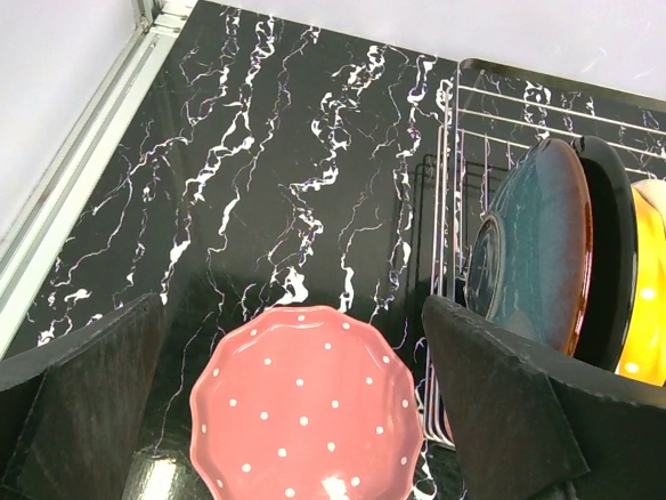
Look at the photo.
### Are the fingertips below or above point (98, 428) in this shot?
Above.

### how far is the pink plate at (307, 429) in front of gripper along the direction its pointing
4.9 centimetres.

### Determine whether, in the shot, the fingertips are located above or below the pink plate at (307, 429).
Above.

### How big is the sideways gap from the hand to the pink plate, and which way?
Right: 0.6 centimetres.

